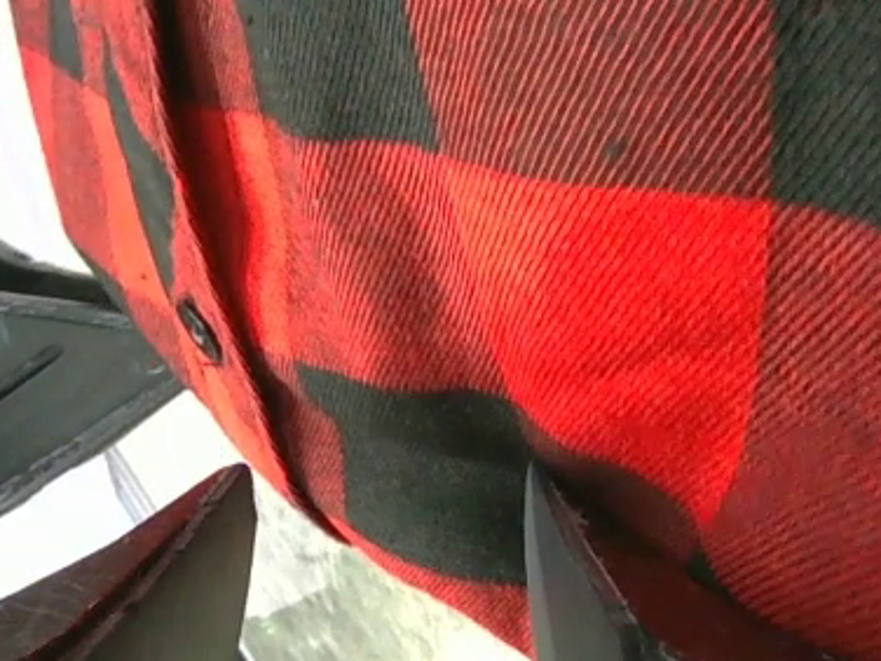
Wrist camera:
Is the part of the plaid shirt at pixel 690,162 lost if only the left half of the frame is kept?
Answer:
yes
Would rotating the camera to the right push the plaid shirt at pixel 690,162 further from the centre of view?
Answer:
no
